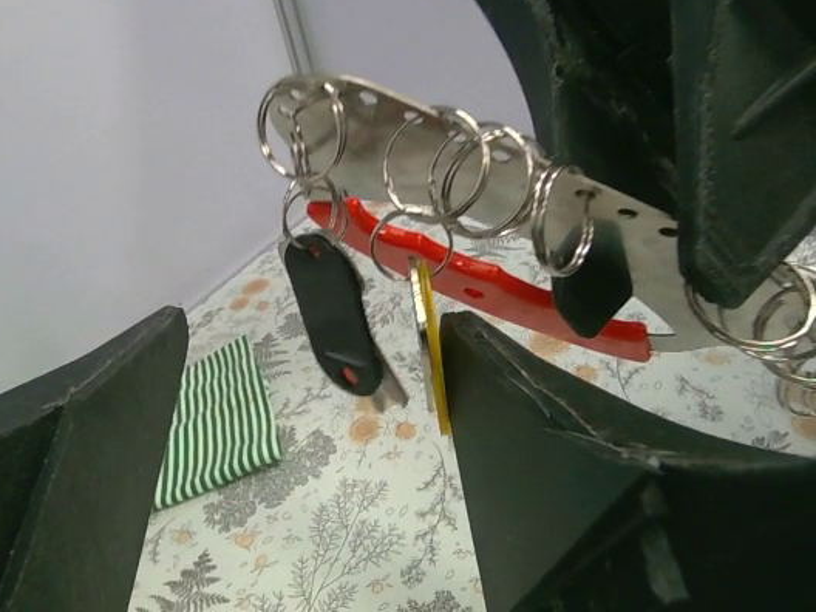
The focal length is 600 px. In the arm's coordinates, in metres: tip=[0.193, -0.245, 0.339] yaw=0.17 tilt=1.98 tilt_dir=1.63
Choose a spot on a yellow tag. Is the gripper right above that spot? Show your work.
Yellow tag: pixel (436, 353)
Going straight down, the gripper lands at: (309, 324)
Offset right in the picture ~ 0.028 m
Offset up in the picture ~ -0.019 m
Picture right, in the arm's axes = (cos(yaw), sin(yaw)) = (cos(0.17), sin(0.17)) = (0.986, 0.169)
Picture up, in the arm's axes = (-sin(yaw), cos(yaw)) = (-0.169, 0.986)
Move = offset right * picture right + offset up * picture up = 0.028 * (0.986, 0.169) + (-0.019) * (-0.169, 0.986) = (0.031, -0.014) m
Target = tip + move = (0.193, -0.245) + (0.031, -0.014) = (0.224, -0.259) m
Distance to move = sqrt(0.031**2 + (-0.014)**2) = 0.034 m
Lined up (within 0.02 m)? 0.034 >= 0.02, so no
